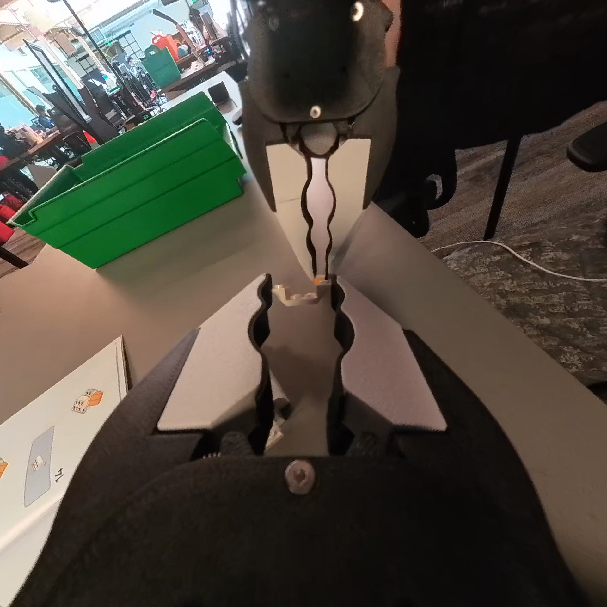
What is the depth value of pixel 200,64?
119.2 inches
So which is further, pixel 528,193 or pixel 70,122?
pixel 70,122
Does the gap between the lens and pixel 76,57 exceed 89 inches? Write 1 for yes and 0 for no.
1
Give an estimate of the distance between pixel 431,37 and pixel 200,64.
161.7 inches
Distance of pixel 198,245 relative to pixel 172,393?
11.9 inches
